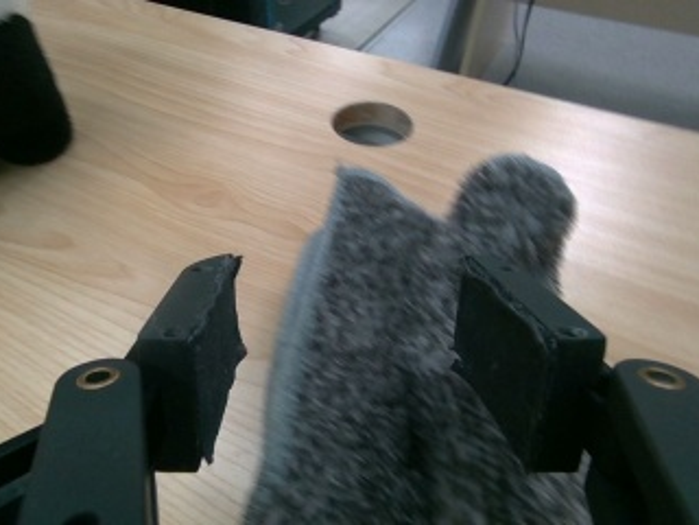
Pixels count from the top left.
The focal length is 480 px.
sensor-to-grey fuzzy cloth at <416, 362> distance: 16.0 cm.
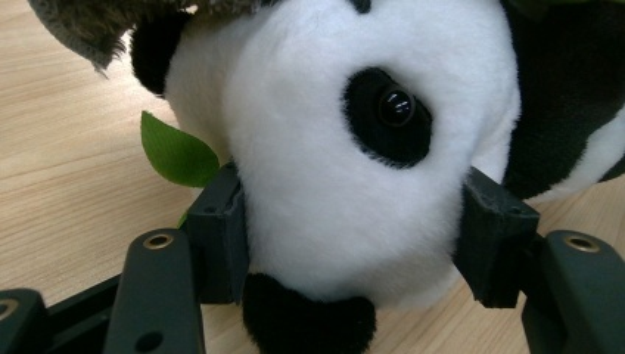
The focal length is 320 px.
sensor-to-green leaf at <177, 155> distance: 10.2 cm.
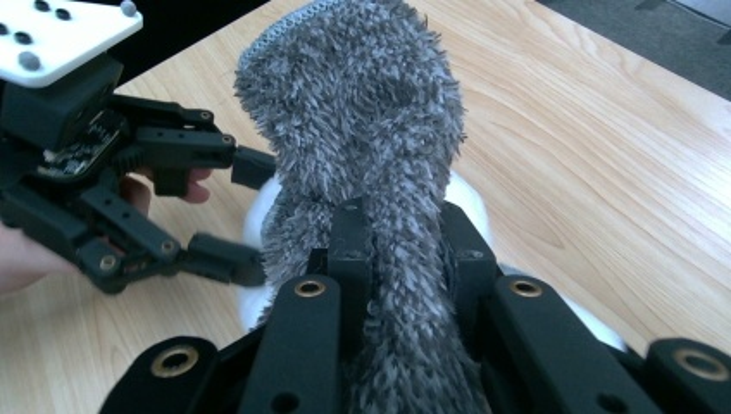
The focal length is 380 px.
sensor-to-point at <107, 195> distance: 16.5 cm.
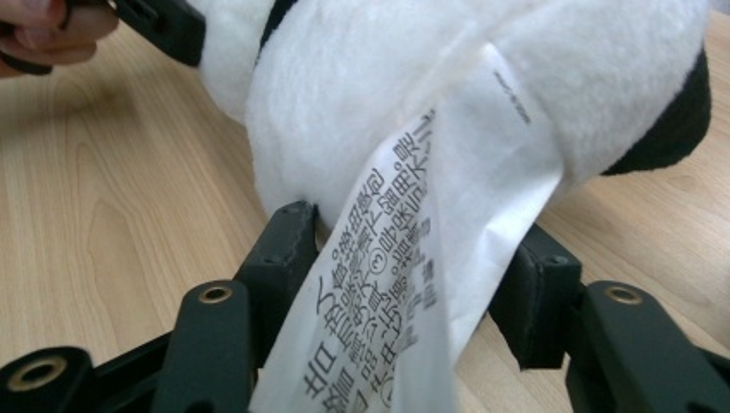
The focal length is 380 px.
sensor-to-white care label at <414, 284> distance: 6.9 cm.
